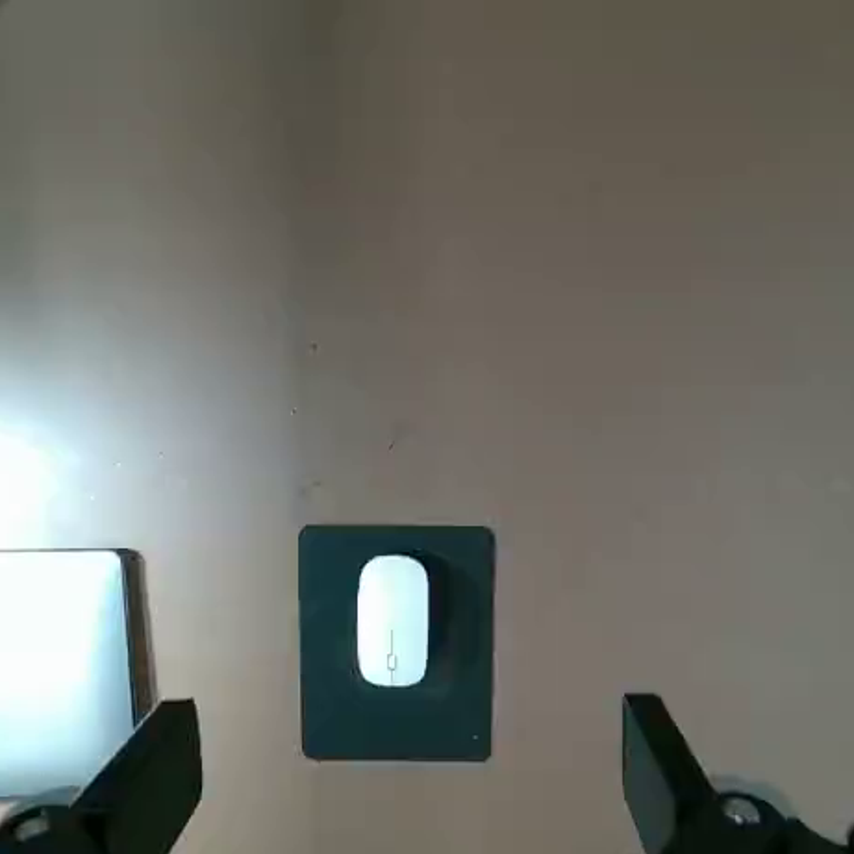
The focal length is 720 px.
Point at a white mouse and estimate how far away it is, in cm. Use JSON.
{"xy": [393, 582], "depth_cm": 57.2}
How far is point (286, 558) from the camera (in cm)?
60.0
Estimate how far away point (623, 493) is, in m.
0.591
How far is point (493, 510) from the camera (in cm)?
59.4
